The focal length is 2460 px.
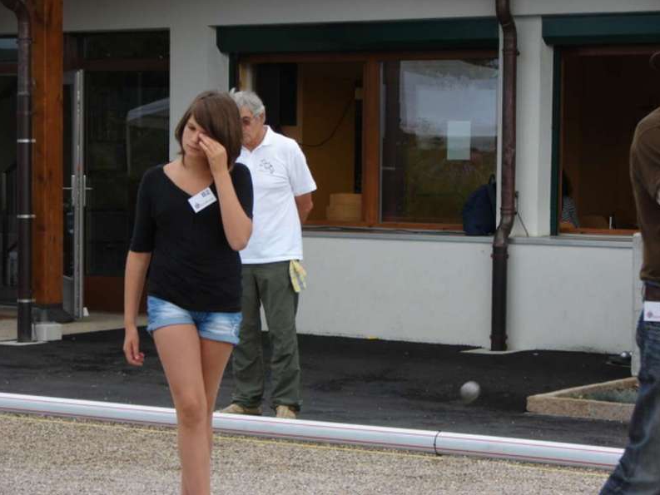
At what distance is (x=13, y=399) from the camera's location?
12.7 m

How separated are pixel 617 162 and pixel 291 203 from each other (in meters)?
8.77

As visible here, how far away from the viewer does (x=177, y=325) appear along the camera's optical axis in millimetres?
9323

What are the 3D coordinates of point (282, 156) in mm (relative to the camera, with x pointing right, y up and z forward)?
(-264, 506, 13697)

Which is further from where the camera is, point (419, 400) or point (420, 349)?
point (420, 349)

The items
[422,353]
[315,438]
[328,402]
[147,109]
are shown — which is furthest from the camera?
[147,109]

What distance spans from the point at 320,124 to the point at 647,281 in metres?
15.4

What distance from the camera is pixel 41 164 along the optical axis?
70.7 ft

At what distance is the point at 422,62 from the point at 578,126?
152 centimetres

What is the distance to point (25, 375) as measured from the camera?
1765 cm

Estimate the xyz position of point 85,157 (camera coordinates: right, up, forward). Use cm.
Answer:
(-249, 91, 2500)

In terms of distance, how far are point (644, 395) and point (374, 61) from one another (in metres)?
14.7

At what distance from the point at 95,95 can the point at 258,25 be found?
2846 millimetres

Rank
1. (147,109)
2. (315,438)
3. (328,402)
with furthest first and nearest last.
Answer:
(147,109) > (328,402) > (315,438)

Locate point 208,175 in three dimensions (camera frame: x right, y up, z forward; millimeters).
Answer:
(-472, 281, 9540)

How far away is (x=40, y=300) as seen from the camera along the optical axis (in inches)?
858

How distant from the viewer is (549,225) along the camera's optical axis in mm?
21242

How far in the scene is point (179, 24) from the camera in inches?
910

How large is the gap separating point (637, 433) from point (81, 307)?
15.8 meters

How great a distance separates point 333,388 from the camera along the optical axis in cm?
1701

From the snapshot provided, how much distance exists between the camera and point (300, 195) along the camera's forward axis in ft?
45.6

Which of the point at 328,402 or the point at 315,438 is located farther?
the point at 328,402

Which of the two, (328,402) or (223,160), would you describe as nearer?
(223,160)
